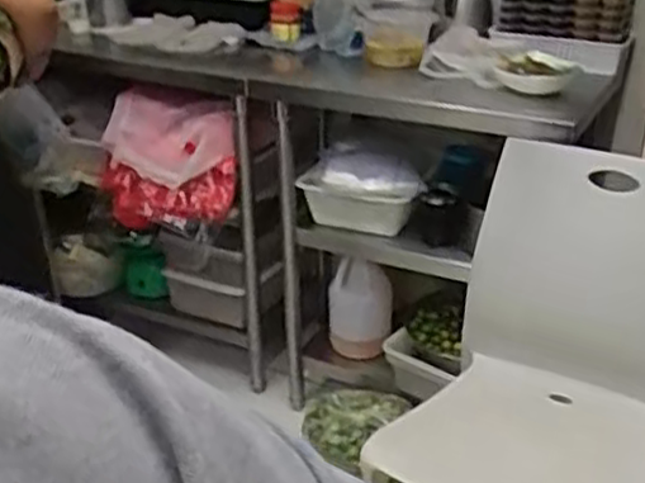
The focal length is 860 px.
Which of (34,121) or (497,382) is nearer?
(497,382)

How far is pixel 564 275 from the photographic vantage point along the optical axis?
154.6cm

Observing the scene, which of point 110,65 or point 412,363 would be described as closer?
point 412,363

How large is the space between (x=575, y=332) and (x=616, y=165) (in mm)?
364

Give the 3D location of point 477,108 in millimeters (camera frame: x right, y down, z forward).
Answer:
(269, -232, 1490)

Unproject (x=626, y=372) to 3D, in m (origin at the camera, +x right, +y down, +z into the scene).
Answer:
(0.531, 0.228, 1.466)

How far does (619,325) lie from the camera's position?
4.909ft

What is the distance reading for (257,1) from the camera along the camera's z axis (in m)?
1.895

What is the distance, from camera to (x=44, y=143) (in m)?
1.697

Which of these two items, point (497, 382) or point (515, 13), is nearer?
point (497, 382)

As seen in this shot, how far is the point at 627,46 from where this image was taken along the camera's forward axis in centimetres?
159.7

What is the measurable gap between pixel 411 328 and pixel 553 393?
0.493 m

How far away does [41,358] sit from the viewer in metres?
0.206

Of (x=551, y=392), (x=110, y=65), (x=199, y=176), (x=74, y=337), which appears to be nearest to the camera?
(x=74, y=337)

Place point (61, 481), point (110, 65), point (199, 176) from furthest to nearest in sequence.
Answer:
point (110, 65) > point (199, 176) > point (61, 481)

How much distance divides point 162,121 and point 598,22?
2.974ft

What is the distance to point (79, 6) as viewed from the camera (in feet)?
6.716

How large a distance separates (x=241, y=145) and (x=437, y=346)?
59.6 cm

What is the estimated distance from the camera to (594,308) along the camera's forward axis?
153.4cm

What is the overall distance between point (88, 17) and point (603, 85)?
1174 mm

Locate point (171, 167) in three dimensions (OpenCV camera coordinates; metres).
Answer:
(-0.312, -0.152, 1.794)

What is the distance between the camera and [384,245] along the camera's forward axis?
5.929 ft

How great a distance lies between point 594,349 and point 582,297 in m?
0.097
